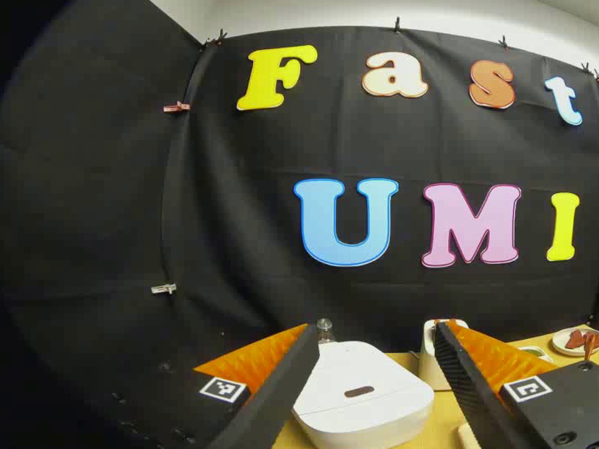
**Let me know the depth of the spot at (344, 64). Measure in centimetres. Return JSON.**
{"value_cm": 82}

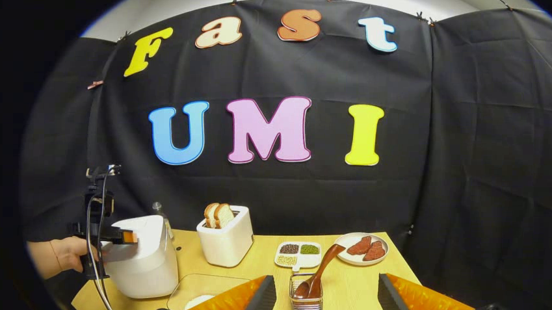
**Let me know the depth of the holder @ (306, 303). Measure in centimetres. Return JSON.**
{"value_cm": 34}

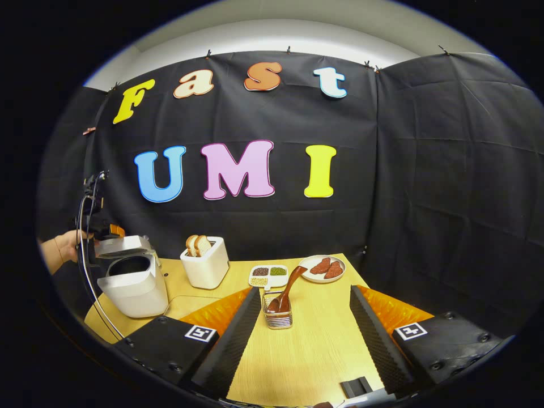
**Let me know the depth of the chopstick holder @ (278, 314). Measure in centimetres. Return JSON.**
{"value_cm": 39}

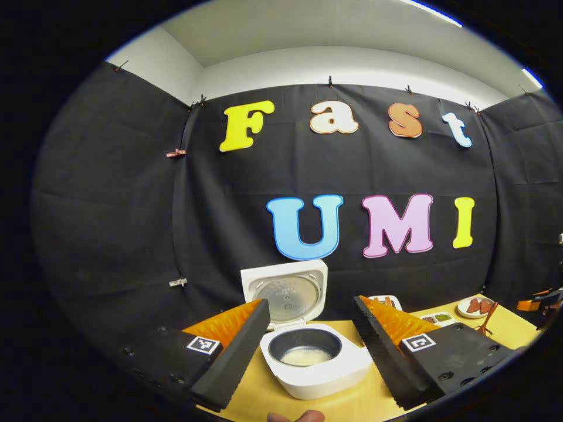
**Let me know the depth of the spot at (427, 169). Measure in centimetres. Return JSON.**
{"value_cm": 70}

